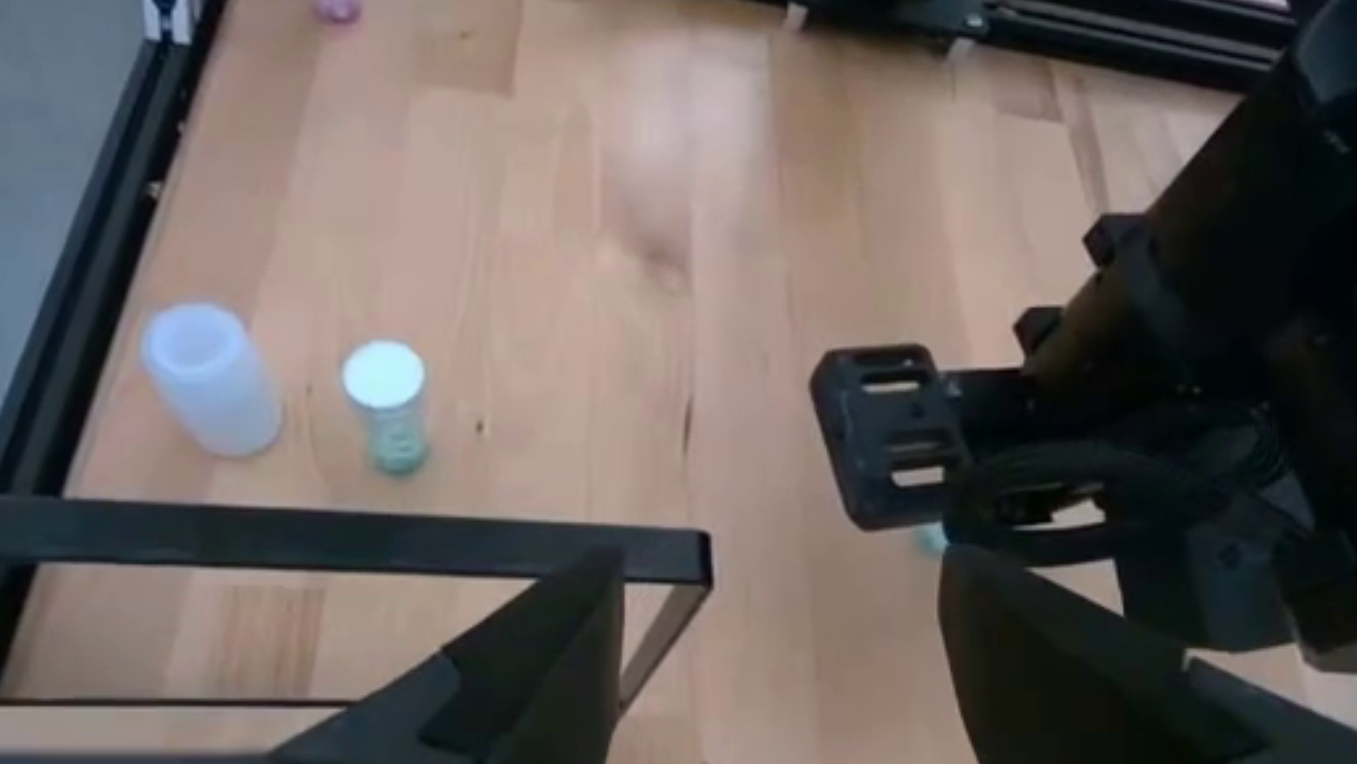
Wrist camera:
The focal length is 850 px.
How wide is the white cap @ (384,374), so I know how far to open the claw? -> 2.8 centimeters
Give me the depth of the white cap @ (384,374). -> 29.0 centimeters
